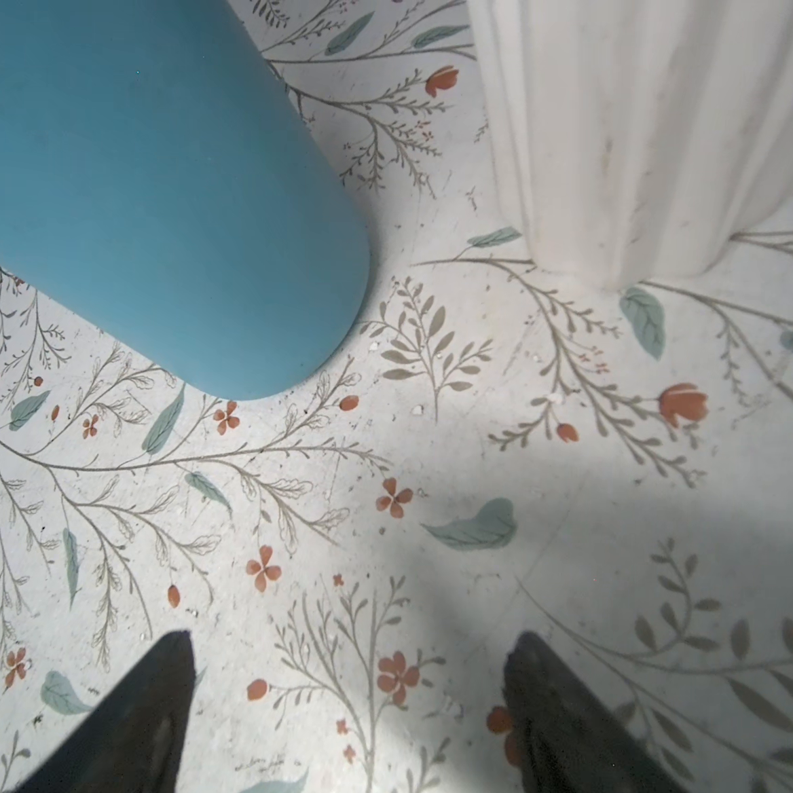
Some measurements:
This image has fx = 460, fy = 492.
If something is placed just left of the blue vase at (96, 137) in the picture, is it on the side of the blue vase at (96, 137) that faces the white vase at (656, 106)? No.
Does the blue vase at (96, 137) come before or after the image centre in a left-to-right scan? Before.
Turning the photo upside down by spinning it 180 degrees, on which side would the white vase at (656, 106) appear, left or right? Left.
